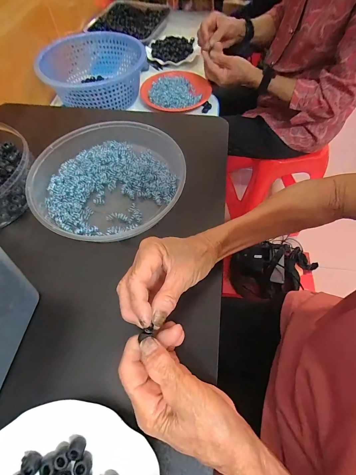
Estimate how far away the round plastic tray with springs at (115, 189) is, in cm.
37.7
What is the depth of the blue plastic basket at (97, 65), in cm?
64.4
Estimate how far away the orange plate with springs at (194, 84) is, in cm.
66.4
